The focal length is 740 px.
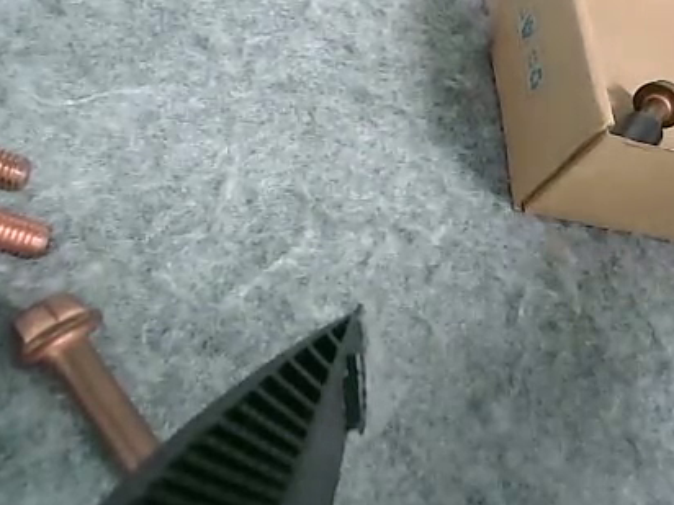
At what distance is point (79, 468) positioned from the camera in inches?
6.70

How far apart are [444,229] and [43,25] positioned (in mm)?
133

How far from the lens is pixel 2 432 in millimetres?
169

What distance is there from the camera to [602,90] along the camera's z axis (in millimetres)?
213

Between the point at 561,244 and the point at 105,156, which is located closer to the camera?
the point at 105,156

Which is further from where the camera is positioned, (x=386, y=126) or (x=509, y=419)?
(x=386, y=126)

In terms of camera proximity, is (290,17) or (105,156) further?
(290,17)

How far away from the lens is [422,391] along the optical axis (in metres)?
0.206

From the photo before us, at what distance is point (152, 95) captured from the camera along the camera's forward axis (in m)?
0.221

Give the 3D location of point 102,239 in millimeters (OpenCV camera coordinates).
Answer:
(-59, -4, 195)

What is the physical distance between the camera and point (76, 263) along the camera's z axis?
190mm

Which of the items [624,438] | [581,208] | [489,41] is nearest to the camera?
[624,438]

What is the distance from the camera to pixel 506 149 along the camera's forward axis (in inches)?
10.31

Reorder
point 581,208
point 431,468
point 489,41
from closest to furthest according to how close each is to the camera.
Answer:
1. point 431,468
2. point 581,208
3. point 489,41

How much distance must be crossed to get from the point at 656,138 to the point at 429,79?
9.0 cm

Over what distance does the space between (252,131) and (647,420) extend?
0.153 meters

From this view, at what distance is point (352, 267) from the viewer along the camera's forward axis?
0.711 feet

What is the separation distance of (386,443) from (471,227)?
79 mm

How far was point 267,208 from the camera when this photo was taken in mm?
216

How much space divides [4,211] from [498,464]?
142 millimetres

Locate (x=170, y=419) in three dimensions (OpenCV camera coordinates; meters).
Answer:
(-0.039, 0.039, 0.181)

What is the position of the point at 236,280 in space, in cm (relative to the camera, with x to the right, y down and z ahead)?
(-2.7, 0.7, 20.2)

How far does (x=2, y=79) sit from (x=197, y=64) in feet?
0.176
